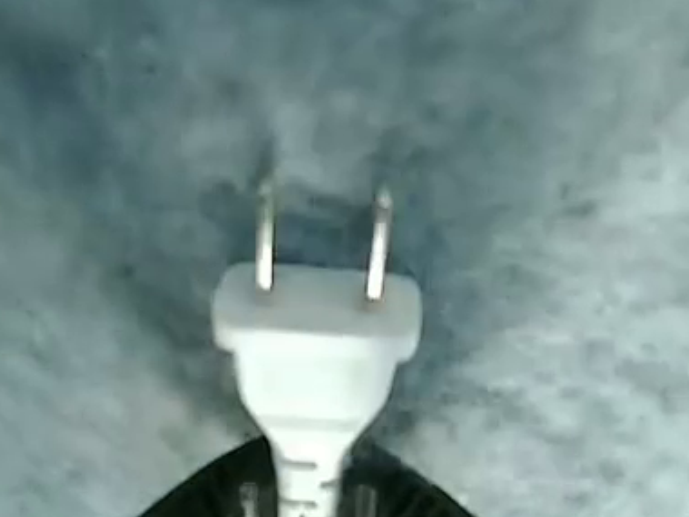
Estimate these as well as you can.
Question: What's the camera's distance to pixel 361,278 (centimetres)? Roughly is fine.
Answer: 10 centimetres

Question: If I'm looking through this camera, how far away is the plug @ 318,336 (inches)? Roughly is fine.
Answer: 4 inches

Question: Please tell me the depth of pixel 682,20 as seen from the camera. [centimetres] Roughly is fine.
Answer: 8 centimetres

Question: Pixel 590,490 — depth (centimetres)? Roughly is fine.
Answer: 13 centimetres

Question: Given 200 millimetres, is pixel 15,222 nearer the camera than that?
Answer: Yes

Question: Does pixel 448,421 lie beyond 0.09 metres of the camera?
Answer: Yes

